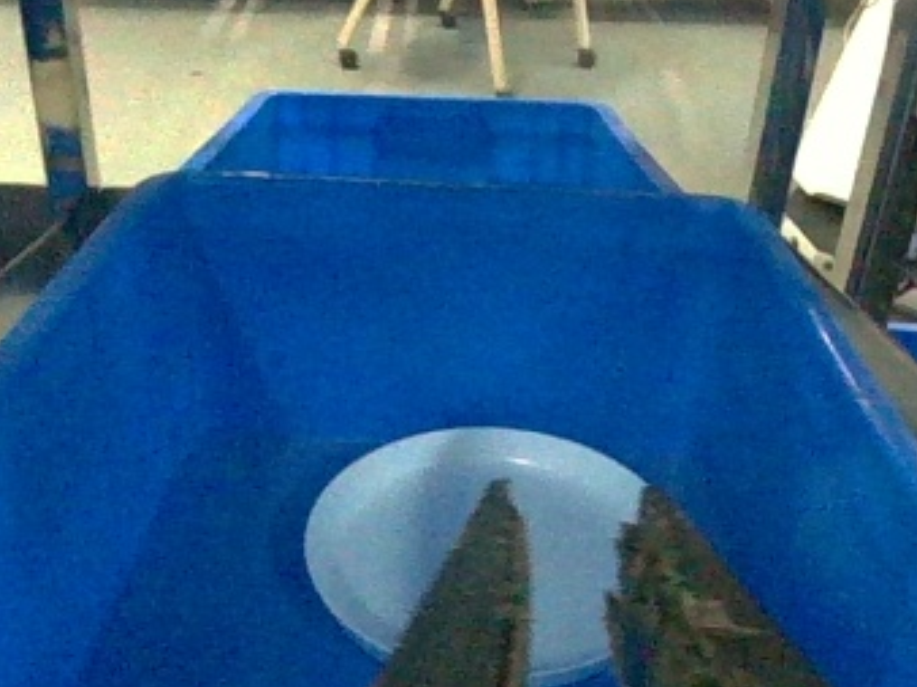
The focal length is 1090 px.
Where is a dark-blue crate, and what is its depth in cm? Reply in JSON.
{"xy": [348, 137], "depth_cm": 103.6}
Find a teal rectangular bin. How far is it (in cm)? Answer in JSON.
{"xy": [58, 669], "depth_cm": 44.1}
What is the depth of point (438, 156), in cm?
105.1
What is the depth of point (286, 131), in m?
1.02
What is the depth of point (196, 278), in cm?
59.5
